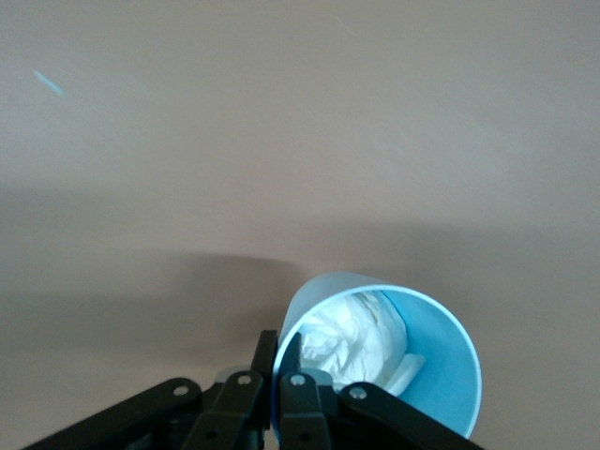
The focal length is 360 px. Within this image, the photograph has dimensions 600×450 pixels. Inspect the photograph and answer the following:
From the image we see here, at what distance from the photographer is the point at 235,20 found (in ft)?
0.721

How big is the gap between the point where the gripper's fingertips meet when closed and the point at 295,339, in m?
0.022

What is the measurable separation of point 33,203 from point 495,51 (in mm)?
317

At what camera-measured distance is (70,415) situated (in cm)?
23.5

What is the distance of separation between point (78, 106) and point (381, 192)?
0.643 feet

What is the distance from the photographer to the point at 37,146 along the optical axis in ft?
0.691

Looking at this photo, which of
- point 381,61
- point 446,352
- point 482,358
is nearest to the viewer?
point 446,352

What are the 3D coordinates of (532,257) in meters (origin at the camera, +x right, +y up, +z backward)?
(0.179, -0.022, -0.280)

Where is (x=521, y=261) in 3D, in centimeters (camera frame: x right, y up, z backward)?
(16.9, -2.5, -27.9)

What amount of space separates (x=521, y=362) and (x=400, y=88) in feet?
0.773

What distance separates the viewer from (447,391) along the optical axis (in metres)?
0.163

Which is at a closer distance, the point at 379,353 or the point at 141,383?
the point at 379,353

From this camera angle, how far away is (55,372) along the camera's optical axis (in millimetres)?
230

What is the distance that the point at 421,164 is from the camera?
0.254m

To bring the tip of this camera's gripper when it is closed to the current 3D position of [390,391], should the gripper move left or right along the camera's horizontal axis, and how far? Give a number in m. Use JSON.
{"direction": "right", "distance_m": 0.054}

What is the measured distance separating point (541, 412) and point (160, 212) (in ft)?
1.116

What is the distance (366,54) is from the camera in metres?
0.237

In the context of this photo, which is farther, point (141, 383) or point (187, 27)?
point (141, 383)

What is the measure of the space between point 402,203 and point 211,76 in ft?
0.496

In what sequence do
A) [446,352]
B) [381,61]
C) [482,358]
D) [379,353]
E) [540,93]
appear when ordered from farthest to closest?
1. [482,358]
2. [540,93]
3. [381,61]
4. [379,353]
5. [446,352]

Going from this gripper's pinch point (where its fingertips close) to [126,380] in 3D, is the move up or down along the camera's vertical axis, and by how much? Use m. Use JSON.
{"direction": "down", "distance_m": 0.038}

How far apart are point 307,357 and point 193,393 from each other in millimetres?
82

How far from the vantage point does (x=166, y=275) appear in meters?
0.234

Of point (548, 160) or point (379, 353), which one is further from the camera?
point (548, 160)

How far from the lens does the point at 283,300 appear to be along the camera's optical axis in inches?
9.84

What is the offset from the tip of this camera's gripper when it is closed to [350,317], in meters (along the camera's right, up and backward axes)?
(0.035, 0.016, -0.027)

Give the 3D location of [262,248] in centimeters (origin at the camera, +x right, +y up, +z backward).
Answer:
(-2.7, -1.3, -24.2)
